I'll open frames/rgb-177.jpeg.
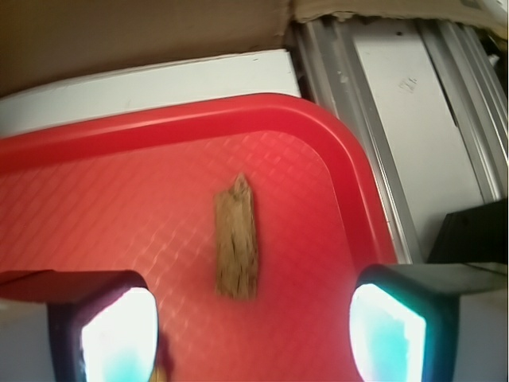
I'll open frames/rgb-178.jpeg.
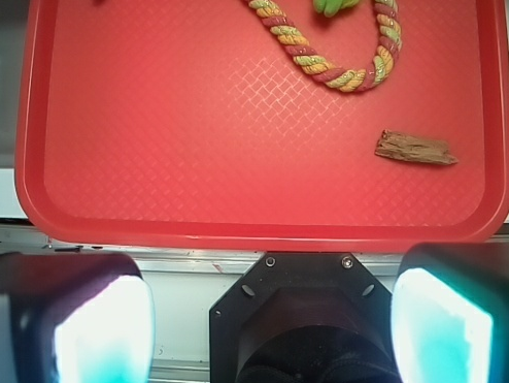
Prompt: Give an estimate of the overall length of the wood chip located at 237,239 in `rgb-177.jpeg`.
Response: 6.2 cm

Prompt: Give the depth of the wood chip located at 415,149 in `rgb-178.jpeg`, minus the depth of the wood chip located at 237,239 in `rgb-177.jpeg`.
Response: 13.9 cm

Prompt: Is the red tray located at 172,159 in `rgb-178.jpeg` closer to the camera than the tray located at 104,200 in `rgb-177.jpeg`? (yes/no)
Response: no

